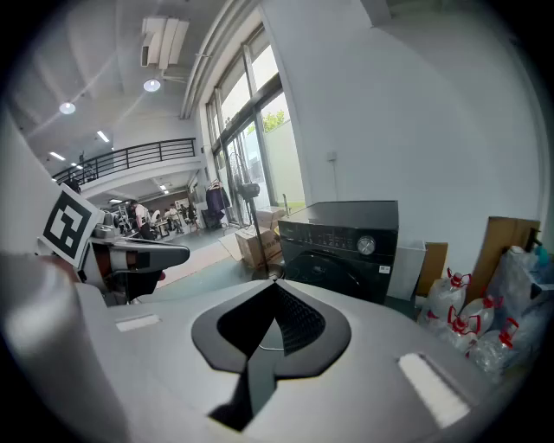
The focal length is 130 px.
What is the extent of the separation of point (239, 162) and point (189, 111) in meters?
3.304

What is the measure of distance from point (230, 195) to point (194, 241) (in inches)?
61.74

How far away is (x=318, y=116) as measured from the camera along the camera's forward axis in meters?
1.027

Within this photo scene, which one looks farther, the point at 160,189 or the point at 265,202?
the point at 160,189

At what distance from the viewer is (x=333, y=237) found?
0.493 m

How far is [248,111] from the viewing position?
6.229ft

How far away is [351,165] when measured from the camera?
0.984 m

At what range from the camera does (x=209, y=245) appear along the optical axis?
2.684m

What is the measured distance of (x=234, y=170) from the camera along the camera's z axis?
292.7 cm

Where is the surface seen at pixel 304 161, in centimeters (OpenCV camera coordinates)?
(27.9, -59.7, 130.9)

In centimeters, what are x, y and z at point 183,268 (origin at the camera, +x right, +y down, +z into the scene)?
(-154.6, 84.5, 178.7)

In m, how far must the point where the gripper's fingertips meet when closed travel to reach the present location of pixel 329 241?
0.464

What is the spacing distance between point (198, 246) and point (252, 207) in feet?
7.319

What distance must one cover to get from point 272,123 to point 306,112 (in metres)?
0.879

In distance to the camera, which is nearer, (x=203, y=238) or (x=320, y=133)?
(x=320, y=133)

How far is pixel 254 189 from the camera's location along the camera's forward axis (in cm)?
123.5

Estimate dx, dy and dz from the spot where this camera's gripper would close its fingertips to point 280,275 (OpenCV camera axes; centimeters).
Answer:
(4.0, 61.9, 131.8)

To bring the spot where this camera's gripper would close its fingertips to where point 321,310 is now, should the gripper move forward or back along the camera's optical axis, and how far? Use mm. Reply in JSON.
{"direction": "back", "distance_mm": 43}

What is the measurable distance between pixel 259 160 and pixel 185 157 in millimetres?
3286

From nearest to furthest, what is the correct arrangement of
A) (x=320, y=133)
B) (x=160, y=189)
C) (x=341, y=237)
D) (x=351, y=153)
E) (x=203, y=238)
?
1. (x=341, y=237)
2. (x=351, y=153)
3. (x=320, y=133)
4. (x=203, y=238)
5. (x=160, y=189)

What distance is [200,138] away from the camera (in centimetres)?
338.2

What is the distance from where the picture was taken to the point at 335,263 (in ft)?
1.706

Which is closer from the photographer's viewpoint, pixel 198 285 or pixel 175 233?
pixel 198 285

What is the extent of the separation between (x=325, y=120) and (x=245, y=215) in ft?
9.201

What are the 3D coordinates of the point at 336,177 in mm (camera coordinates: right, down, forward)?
(541, -368, 1123)

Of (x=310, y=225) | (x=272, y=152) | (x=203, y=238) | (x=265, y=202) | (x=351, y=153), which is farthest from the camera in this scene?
(x=203, y=238)

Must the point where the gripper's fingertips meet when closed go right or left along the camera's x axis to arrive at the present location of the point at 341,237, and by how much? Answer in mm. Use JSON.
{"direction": "right", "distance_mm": 250}
